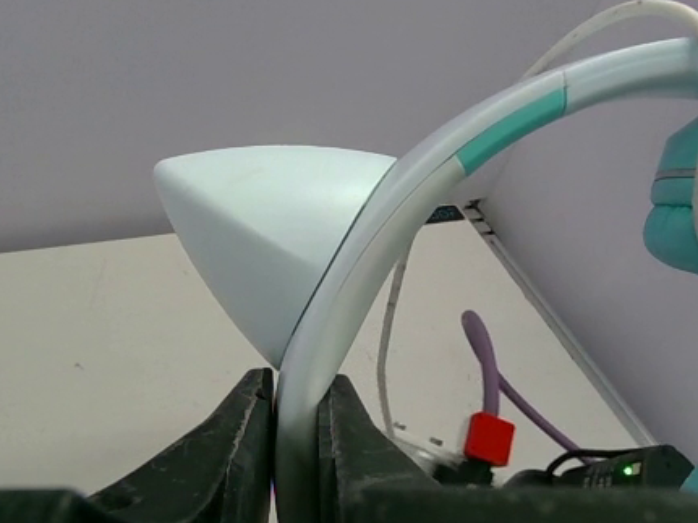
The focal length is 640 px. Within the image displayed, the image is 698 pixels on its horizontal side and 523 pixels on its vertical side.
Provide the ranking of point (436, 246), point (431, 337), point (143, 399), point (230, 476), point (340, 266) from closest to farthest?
point (230, 476) → point (340, 266) → point (143, 399) → point (431, 337) → point (436, 246)

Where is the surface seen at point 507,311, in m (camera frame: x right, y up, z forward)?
(0.214, -0.069, 0.865)

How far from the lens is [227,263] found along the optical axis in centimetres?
13.7

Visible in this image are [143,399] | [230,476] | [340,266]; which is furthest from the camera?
[143,399]

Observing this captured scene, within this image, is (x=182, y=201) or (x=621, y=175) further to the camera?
(x=621, y=175)

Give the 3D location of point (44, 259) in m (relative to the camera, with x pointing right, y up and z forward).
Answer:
(-0.345, 0.002, 0.707)

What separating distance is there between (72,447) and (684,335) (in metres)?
0.700

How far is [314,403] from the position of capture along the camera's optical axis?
0.411 feet

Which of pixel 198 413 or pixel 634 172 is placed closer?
pixel 198 413

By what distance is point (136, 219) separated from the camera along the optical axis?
766mm

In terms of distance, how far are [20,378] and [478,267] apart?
60.2cm

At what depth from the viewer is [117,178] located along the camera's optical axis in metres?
0.713

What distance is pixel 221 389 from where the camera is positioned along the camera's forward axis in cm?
65.6

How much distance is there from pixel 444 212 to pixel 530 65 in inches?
9.31

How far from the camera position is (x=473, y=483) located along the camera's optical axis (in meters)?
0.260

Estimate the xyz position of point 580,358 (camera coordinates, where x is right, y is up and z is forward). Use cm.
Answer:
(31.3, -13.2, 86.4)

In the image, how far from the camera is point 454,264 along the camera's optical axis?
902mm

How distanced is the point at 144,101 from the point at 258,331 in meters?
0.582

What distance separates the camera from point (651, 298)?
811mm

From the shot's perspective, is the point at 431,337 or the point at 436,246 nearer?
the point at 431,337

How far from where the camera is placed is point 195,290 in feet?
2.420

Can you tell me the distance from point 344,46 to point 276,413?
0.645m

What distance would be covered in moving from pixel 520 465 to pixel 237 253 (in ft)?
2.111
